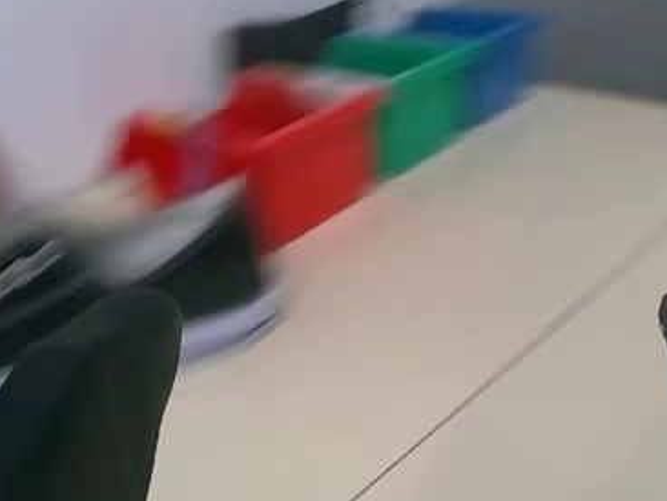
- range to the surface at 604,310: 0.362 metres
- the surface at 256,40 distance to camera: 0.659 metres
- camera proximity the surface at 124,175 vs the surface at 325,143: the surface at 325,143
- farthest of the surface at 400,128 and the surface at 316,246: the surface at 400,128
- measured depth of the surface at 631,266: 0.397 metres
